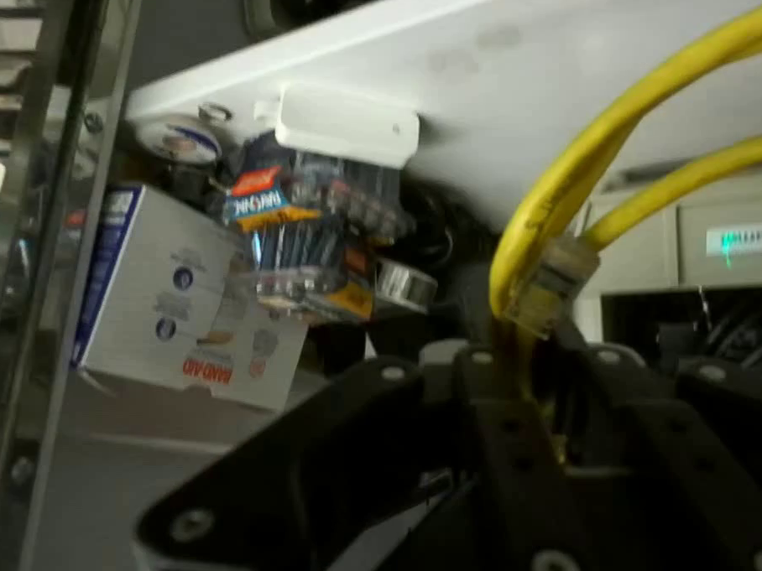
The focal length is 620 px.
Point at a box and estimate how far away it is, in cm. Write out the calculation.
Location: (175, 332)
Edges: (89, 275), (271, 311)
Apparent size = sqrt((271 - 89)**2 + (311 - 275)**2) = 186 px
Real size ~ 11.5 cm
Depth = focal length * real size / apparent size = 620 * 11.5 / 186 = 38.3 cm
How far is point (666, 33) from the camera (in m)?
0.280
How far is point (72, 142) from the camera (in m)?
0.312
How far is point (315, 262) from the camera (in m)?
0.344
